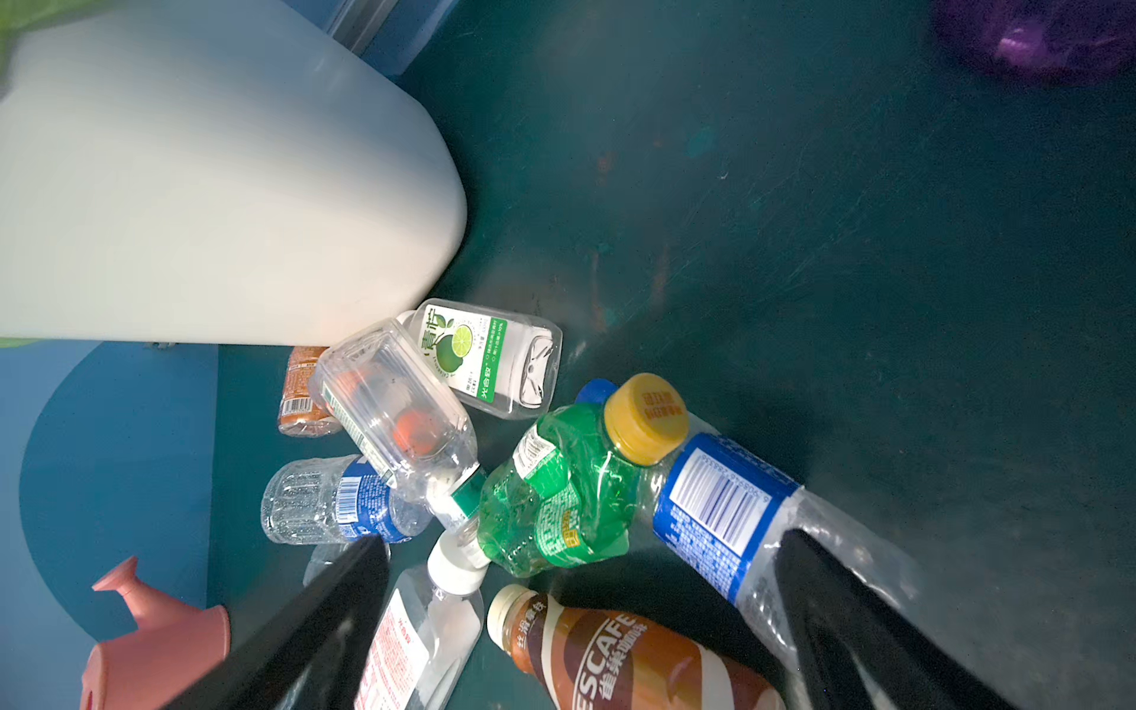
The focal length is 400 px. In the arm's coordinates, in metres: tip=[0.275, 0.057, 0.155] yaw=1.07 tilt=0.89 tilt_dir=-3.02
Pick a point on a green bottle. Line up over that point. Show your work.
Green bottle: pixel (558, 496)
Going straight down, the gripper lands at: (693, 498)
Error right in the image ≈ -0.067 m
Error up in the image ≈ -0.005 m
Image right, in the arm's axes = (cos(yaw), sin(yaw)) = (cos(1.07), sin(1.07)) = (0.480, 0.877)
Image up, in the arm's axes = (-sin(yaw), cos(yaw)) = (-0.877, 0.480)
Move = error right × image right + error up × image up = -0.067 × (0.480, 0.877) + (-0.005) × (-0.877, 0.480) = (-0.028, -0.061) m
Target = tip + move = (0.275, 0.057) + (-0.028, -0.061) = (0.247, -0.004) m
Distance to move = √((-0.028)² + (-0.061)²) = 0.067 m
Lined up to begin with (within 0.02 m)? 0.067 ≥ 0.02, so no
